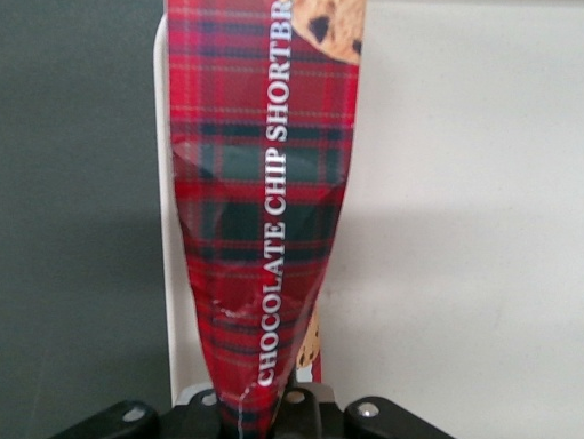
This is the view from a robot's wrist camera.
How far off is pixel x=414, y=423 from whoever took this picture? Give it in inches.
4.1
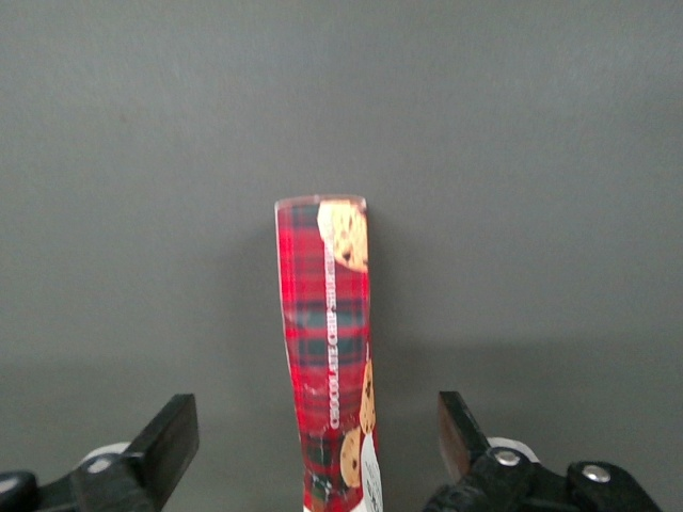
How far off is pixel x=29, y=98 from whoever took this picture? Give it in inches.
10.2
